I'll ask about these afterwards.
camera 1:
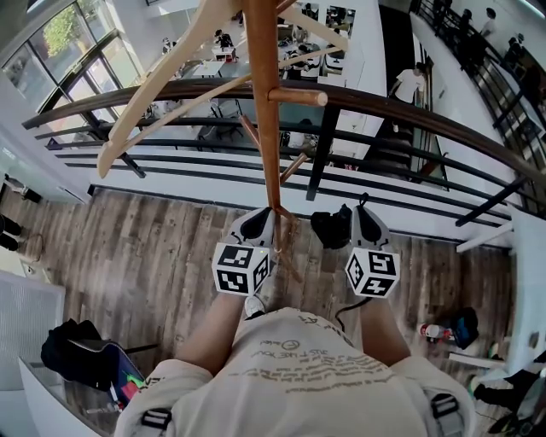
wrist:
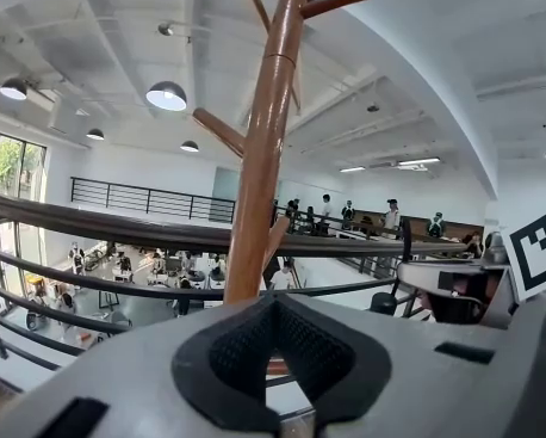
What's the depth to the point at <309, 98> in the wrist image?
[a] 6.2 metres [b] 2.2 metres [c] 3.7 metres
c
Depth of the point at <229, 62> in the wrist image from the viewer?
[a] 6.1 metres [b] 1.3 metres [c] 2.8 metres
c
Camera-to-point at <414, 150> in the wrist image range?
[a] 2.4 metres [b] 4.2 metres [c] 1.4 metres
b
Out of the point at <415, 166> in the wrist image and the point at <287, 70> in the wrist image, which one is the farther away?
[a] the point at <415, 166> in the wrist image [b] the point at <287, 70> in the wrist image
a
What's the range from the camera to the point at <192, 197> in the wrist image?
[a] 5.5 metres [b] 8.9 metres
a
